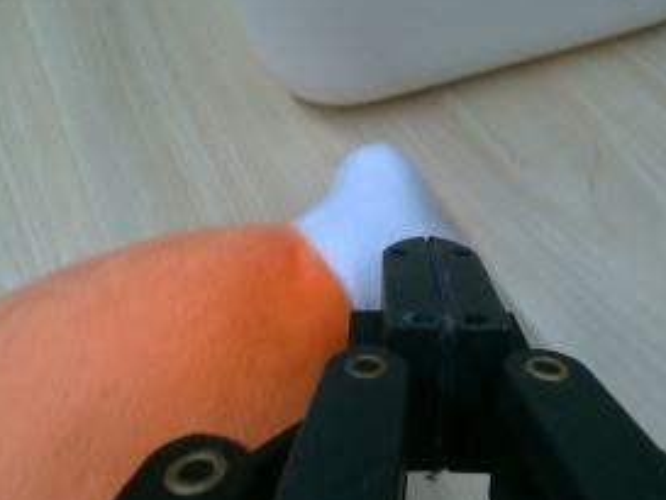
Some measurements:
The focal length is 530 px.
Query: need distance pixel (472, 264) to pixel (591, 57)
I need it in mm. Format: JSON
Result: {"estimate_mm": 131}
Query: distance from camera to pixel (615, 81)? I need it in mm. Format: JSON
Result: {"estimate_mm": 173}
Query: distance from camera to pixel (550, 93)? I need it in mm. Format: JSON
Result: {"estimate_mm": 174}
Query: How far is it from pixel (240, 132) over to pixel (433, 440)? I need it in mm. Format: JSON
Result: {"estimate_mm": 136}
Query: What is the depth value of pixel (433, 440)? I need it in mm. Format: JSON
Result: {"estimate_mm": 77}
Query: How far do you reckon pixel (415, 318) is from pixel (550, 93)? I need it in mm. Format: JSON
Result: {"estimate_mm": 131}
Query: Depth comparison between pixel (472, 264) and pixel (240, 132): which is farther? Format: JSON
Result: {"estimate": "pixel (240, 132)"}
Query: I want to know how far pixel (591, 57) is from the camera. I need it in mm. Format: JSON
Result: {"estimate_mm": 180}
